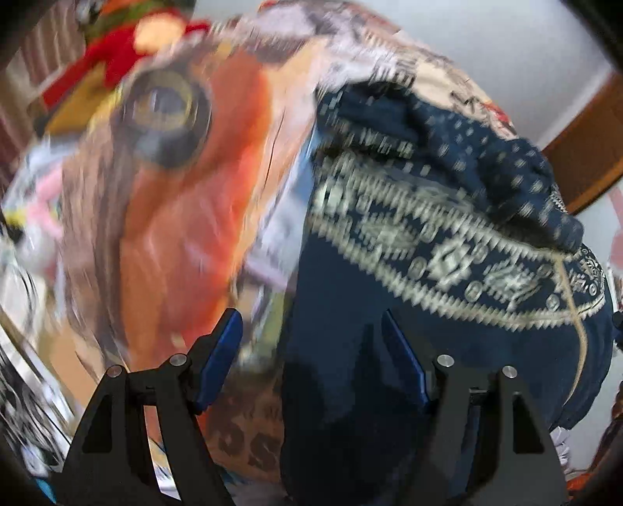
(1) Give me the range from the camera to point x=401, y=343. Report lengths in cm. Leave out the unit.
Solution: 8.6
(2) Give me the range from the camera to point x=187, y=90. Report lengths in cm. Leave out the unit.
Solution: 16.6
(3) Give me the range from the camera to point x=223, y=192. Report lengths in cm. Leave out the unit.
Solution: 19.2
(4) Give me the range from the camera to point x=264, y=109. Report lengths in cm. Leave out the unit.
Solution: 22.7
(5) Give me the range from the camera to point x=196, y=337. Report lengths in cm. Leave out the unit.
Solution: 15.9
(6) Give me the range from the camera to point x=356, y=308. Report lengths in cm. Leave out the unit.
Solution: 14.9
